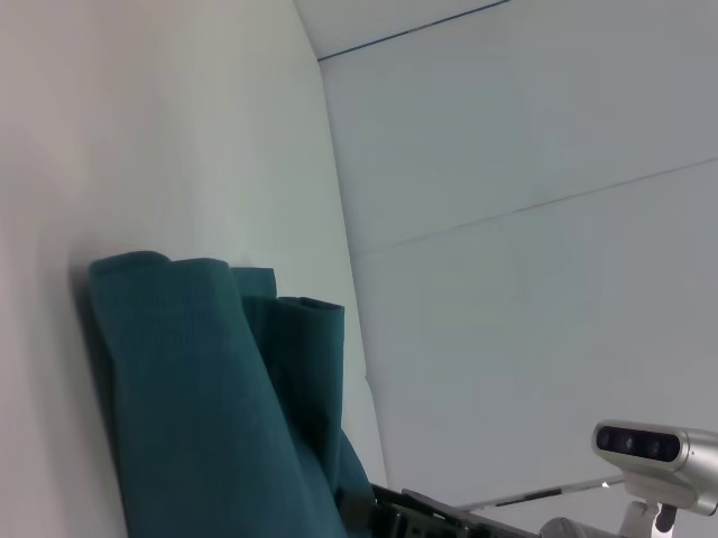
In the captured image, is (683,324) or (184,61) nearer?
(184,61)

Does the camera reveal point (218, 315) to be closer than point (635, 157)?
Yes

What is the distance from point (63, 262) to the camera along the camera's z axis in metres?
0.278

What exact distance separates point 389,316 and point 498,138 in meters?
0.311

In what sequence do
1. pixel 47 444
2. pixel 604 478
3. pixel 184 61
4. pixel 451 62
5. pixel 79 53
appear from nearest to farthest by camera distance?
pixel 47 444 → pixel 79 53 → pixel 184 61 → pixel 604 478 → pixel 451 62

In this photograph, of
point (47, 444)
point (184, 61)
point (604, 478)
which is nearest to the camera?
point (47, 444)

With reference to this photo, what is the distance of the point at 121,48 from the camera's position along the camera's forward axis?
0.388m

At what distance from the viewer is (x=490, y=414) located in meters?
0.846

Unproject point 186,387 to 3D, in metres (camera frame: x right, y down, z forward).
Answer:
(-0.064, 0.045, 0.269)

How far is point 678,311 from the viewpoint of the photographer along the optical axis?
2.683 ft

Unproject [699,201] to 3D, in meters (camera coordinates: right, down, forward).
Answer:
(0.435, -0.091, 0.864)

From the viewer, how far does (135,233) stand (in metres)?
0.345

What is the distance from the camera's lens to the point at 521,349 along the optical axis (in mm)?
865

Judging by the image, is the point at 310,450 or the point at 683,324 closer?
the point at 310,450

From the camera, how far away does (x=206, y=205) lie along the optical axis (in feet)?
1.502

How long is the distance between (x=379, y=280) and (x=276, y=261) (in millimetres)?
400

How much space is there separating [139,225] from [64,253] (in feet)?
0.245

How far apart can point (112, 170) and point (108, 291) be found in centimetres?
9.2

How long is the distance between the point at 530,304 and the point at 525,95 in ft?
1.099

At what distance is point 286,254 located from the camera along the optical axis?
636 mm

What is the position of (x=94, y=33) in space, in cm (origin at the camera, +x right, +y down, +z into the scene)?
(-13.3, -12.5, 35.8)

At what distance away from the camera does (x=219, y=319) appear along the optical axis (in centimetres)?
27.3

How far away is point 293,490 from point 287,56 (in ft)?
2.372
